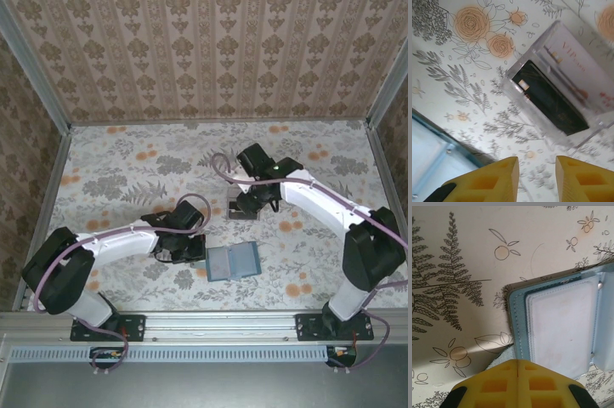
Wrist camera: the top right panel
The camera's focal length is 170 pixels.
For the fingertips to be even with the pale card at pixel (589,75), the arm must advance 0.076 m.
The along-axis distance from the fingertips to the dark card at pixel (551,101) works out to 0.078 m.
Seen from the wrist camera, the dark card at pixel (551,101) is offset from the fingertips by 0.015 m right.
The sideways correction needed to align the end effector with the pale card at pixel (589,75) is 0.049 m right.
